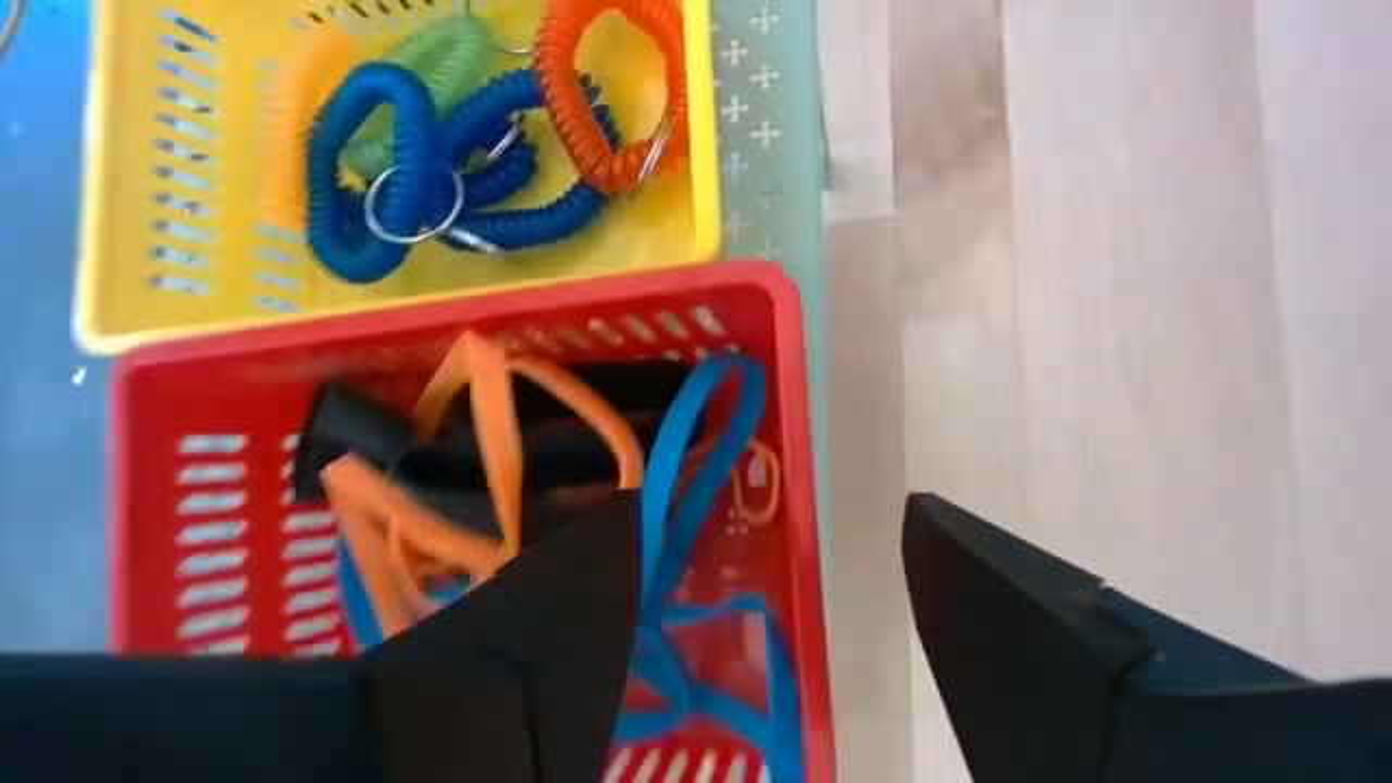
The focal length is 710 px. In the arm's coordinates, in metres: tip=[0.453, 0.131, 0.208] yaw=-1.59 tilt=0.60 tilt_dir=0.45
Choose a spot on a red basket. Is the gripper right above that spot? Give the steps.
Red basket: at (214, 510)
Going straight down, the gripper lands at: (870, 526)
Gap right in the picture ≈ -0.137 m
Gap up in the picture ≈ 0.003 m
Picture right, in the arm's axes = (cos(yaw), sin(yaw)) = (cos(-1.59), sin(-1.59)) = (-0.019, -1.000)
Picture up, in the arm's axes = (-sin(yaw), cos(yaw)) = (1.000, -0.019)
Move = gap right * picture right + gap up * picture up = -0.137 * (-0.019, -1.000) + 0.003 * (1.000, -0.019) = (0.006, 0.137) m
New position = tip + move = (0.453, 0.131) + (0.006, 0.137) = (0.459, 0.268) m
Length of the move = sqrt(0.006^2 + 0.137^2) = 0.137 m
Lined up (within 0.02 m)? 0.137 >= 0.02, so no
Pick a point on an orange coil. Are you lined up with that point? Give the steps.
Orange coil: at (612, 166)
Going straight down, the gripper lands at: (870, 526)
Gap right in the picture ≈ -0.042 m
Gap up in the picture ≈ 0.083 m
Picture right, in the arm's axes = (cos(yaw), sin(yaw)) = (cos(-1.59), sin(-1.59)) = (-0.019, -1.000)
Picture up, in the arm's axes = (-sin(yaw), cos(yaw)) = (1.000, -0.019)
Move = gap right * picture right + gap up * picture up = -0.042 * (-0.019, -1.000) + 0.083 * (1.000, -0.019) = (0.084, 0.040) m
New position = tip + move = (0.453, 0.131) + (0.084, 0.040) = (0.537, 0.171) m
Length of the move = sqrt(0.084^2 + 0.040^2) = 0.093 m
Lined up (within 0.02 m)? 0.093 >= 0.02, so no
